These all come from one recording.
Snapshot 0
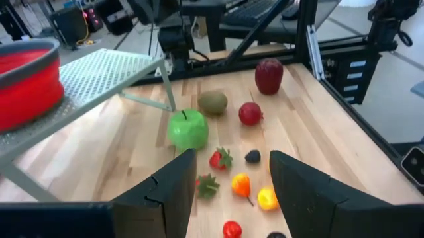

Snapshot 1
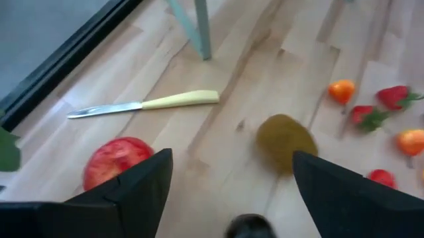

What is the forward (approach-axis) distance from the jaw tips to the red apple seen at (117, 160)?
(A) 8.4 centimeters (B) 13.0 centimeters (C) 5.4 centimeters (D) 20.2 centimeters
(A)
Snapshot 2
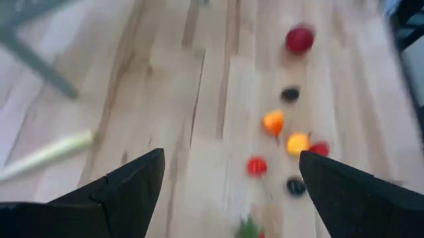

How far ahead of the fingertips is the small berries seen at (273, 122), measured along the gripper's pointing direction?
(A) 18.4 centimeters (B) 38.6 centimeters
(A)
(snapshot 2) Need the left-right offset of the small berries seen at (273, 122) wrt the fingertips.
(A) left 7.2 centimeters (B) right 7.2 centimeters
(B)
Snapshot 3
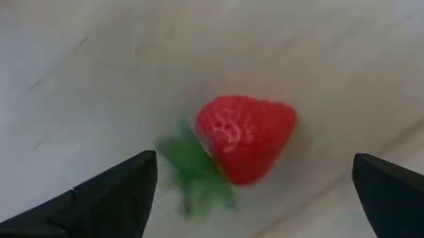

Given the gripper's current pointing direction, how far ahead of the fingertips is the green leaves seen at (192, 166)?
1.4 centimeters
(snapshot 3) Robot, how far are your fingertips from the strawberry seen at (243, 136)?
1.7 centimeters
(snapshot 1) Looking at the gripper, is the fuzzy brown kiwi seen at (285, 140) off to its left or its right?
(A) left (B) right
(B)
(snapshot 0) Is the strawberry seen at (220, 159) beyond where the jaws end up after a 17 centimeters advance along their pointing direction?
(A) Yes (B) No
(A)
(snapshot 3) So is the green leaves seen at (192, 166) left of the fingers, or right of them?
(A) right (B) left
(B)
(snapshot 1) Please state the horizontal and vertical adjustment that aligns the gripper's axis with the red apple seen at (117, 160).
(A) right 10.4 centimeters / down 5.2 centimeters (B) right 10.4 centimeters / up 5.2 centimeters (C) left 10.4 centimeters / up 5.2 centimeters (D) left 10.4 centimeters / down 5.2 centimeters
(D)
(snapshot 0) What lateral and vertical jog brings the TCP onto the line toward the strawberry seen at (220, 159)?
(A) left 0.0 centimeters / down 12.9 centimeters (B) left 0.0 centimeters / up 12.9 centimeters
(A)
